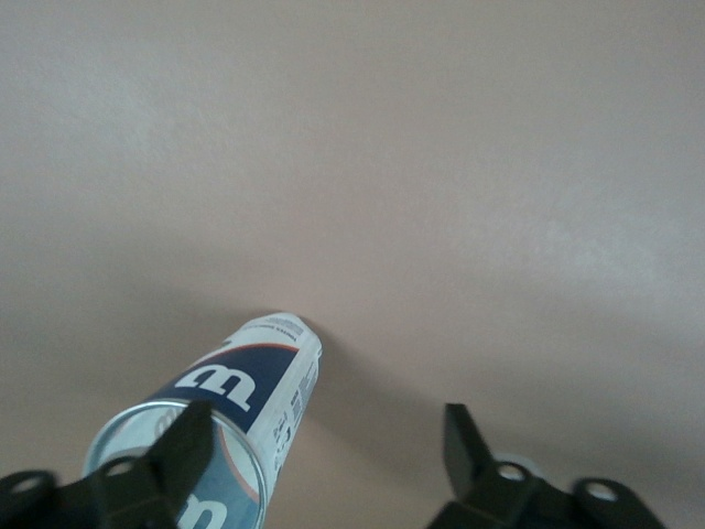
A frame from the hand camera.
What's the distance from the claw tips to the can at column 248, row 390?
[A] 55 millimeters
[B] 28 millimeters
A
